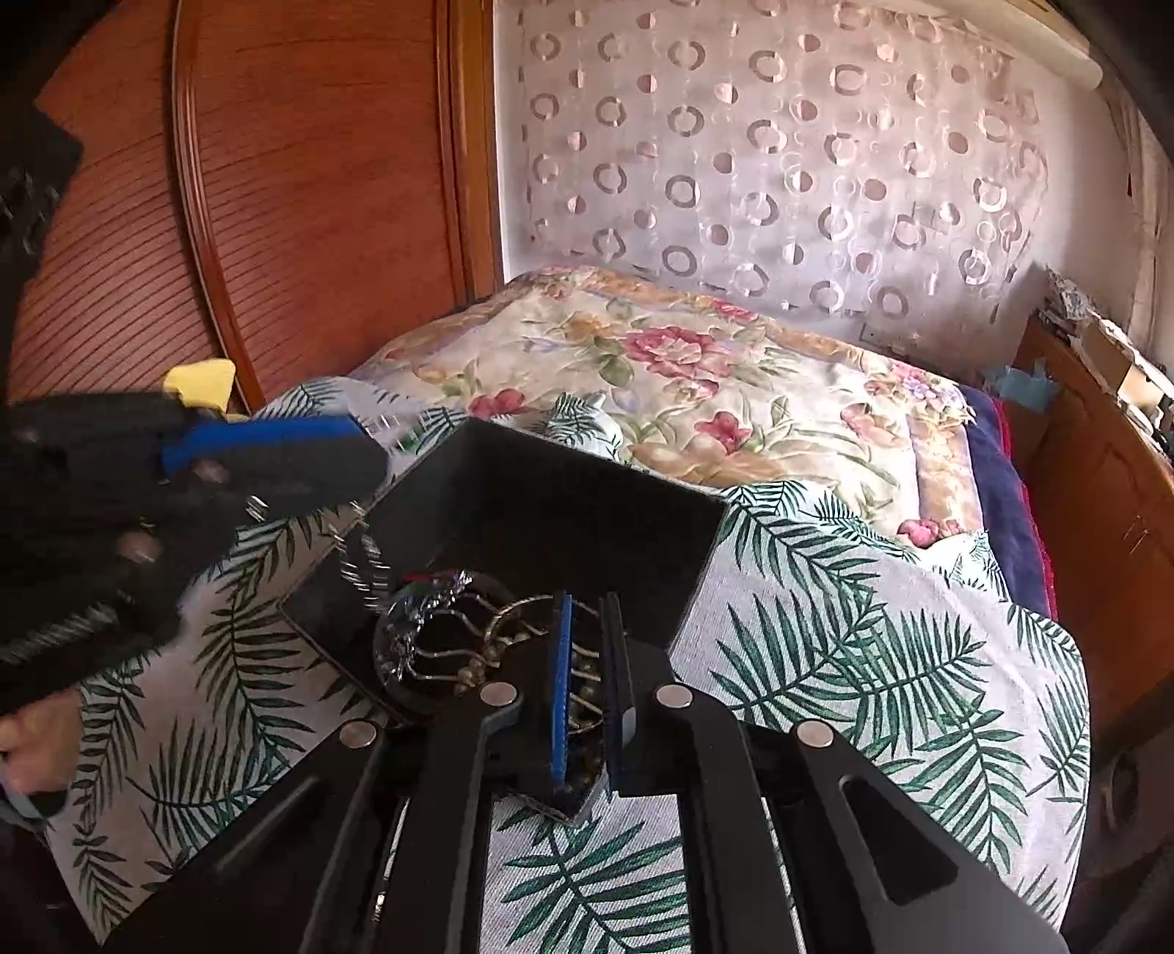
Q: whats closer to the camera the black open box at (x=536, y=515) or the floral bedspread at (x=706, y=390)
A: the black open box
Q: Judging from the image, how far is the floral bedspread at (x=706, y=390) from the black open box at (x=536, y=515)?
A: 72.1 centimetres
